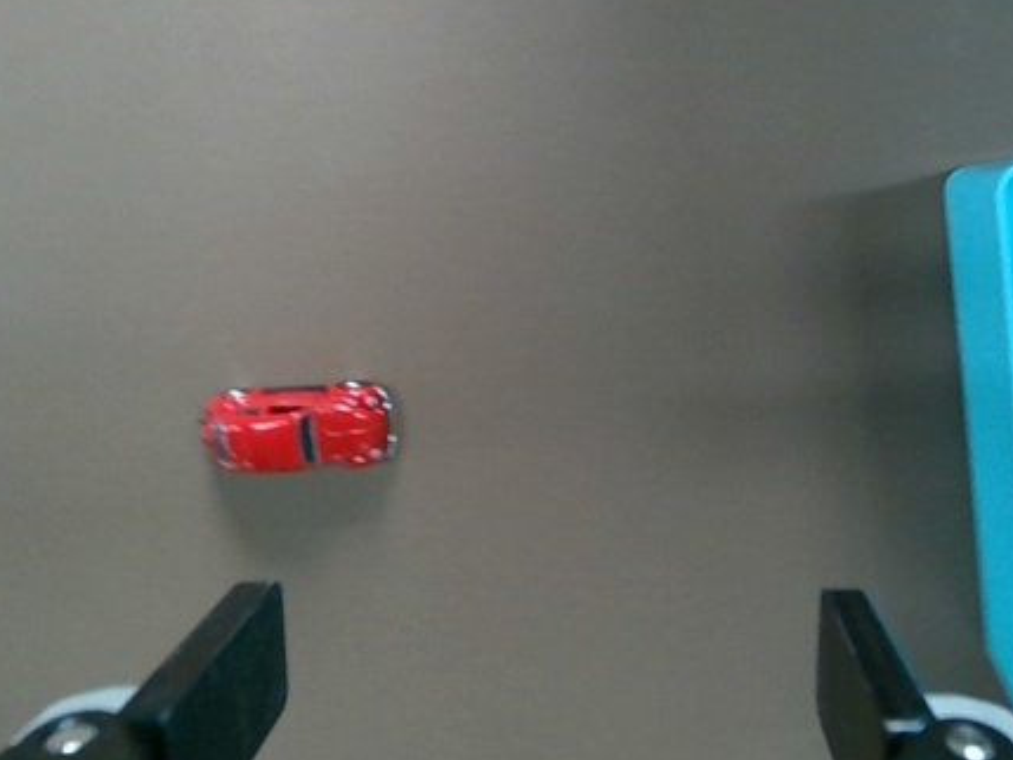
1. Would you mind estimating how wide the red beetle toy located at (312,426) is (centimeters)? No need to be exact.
Looks like 4 cm.
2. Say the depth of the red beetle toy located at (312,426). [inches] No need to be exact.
The red beetle toy located at (312,426) sits about 18 in away.
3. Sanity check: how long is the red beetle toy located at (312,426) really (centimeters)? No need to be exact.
I'd say 10 cm.
